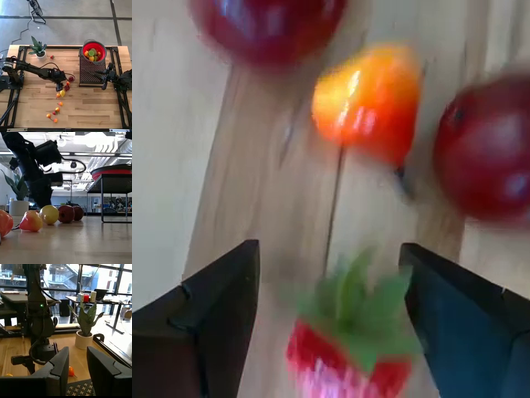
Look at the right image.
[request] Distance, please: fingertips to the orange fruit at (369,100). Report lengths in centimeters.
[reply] about 4.9 centimeters
